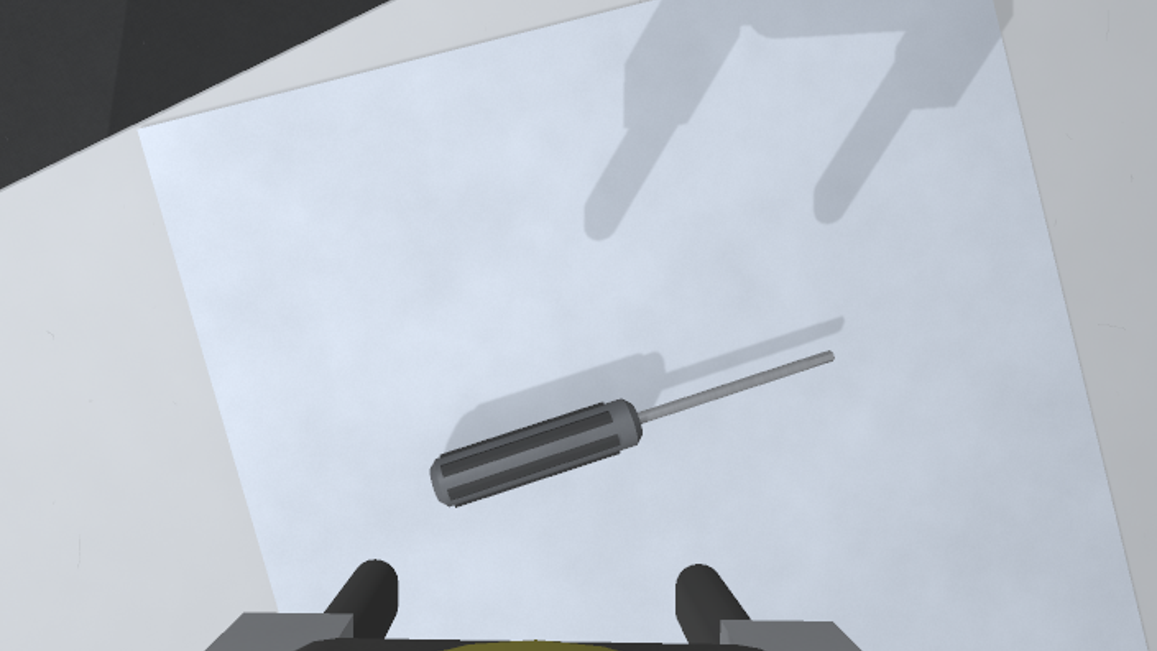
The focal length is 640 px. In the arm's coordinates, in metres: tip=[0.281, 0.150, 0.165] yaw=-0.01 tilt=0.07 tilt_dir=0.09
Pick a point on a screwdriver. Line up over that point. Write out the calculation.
Screwdriver: at (571, 441)
Spot straight below the gripper: (519, 498)
Gap right in the image ≈ 0.017 m
Gap up in the image ≈ 0.026 m
Image right, in the arm's axes = (cos(yaw), sin(yaw)) = (cos(-0.01), sin(-0.01)) = (1.000, -0.010)
Image up, in the arm's axes = (-sin(yaw), cos(yaw)) = (0.010, 1.000)
Move = gap right × image right + gap up × image up = 0.017 × (1.000, -0.010) + 0.026 × (0.010, 1.000) = (0.017, 0.026) m
Goal = tip + move = (0.281, 0.150) + (0.017, 0.026) = (0.298, 0.176) m
Length of the move = √(0.017² + 0.026²) = 0.031 m
Lined up before moving (within 0.02 m)? 0.031 ≥ 0.02, so no
